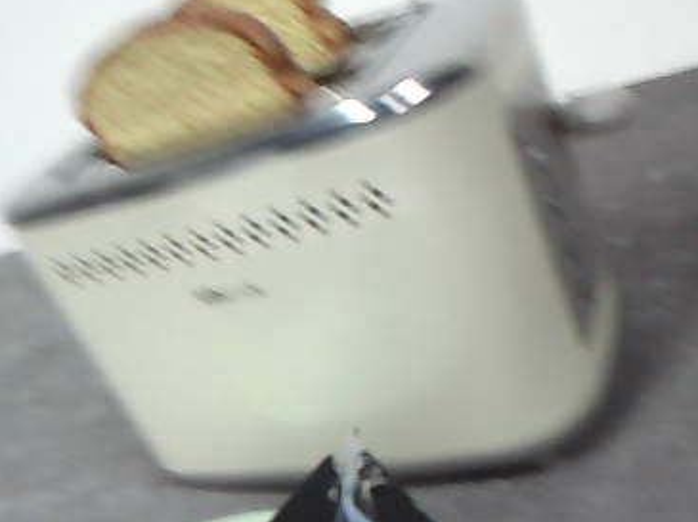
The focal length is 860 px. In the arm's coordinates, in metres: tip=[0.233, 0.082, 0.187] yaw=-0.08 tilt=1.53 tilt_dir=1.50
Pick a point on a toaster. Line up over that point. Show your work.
Toaster: pixel (335, 316)
Spot straight below the gripper: below the picture
Offset right in the picture ≈ -0.027 m
Offset up in the picture ≈ 0.209 m
Picture right, in the arm's axes = (cos(yaw), sin(yaw)) = (cos(-0.08), sin(-0.08)) = (0.997, -0.080)
Picture up, in the arm's axes = (-sin(yaw), cos(yaw)) = (0.080, 0.997)
Move = offset right × picture right + offset up × picture up = -0.027 × (0.997, -0.080) + 0.209 × (0.080, 0.997) = (-0.010, 0.211) m
New position = tip + move = (0.233, 0.082) + (-0.010, 0.211) = (0.223, 0.293) m
Distance to move = √((-0.010)² + 0.211²) = 0.211 m
Lined up before the move (within 0.02 m)? 0.211 ≥ 0.02, so no
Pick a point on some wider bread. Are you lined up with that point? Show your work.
Wider bread: pixel (178, 88)
Spot straight below the gripper: below the picture
Offset right in the picture ≈ -0.057 m
Offset up in the picture ≈ 0.241 m
Picture right, in the arm's axes = (cos(yaw), sin(yaw)) = (cos(-0.08), sin(-0.08)) = (0.997, -0.080)
Picture up, in the arm's axes = (-sin(yaw), cos(yaw)) = (0.080, 0.997)
Move = offset right × picture right + offset up × picture up = -0.057 × (0.997, -0.080) + 0.241 × (0.080, 0.997) = (-0.038, 0.245) m
New position = tip + move = (0.233, 0.082) + (-0.038, 0.245) = (0.195, 0.327) m
Distance to move = √((-0.038)² + 0.245²) = 0.248 m
Lined up (within 0.02 m)? 0.248 ≥ 0.02, so no
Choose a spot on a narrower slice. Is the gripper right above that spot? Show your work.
Narrower slice: pixel (282, 12)
Spot straight below the gripper: below the picture
Offset right in the picture ≈ -0.012 m
Offset up in the picture ≈ 0.291 m
Picture right, in the arm's axes = (cos(yaw), sin(yaw)) = (cos(-0.08), sin(-0.08)) = (0.997, -0.080)
Picture up, in the arm's axes = (-sin(yaw), cos(yaw)) = (0.080, 0.997)
Move = offset right × picture right + offset up × picture up = -0.012 × (0.997, -0.080) + 0.291 × (0.080, 0.997) = (0.011, 0.291) m
New position = tip + move = (0.233, 0.082) + (0.011, 0.291) = (0.244, 0.373) m
Distance to move = √(0.011² + 0.291²) = 0.291 m
Lined up (within 0.02 m)? 0.291 ≥ 0.02, so no
